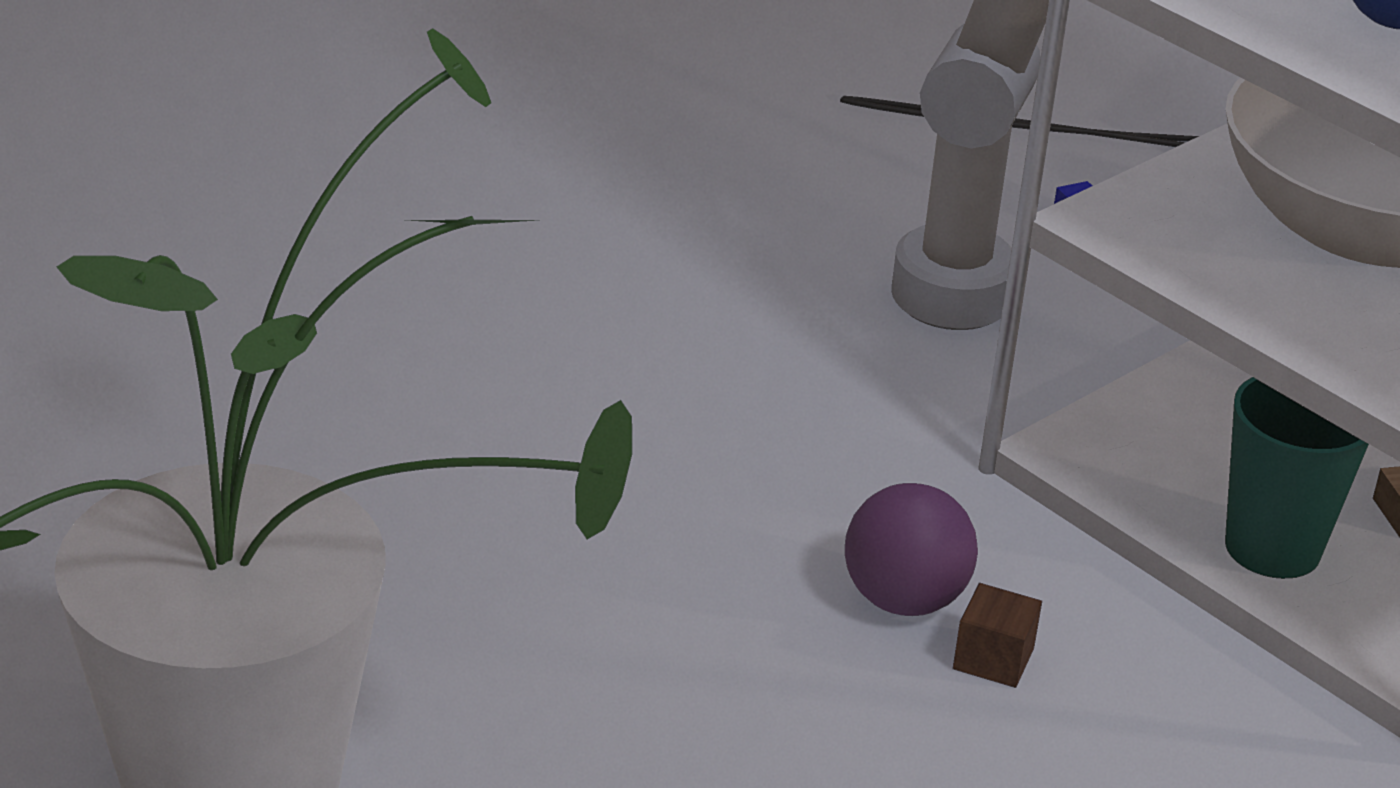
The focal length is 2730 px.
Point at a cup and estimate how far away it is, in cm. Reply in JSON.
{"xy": [1285, 482], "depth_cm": 135.4}
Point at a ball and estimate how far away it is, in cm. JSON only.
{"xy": [911, 549], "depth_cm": 133.5}
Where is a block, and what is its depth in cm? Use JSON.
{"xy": [997, 635], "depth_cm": 132.3}
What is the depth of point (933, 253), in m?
1.586
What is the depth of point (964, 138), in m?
1.524
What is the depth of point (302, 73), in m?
1.795
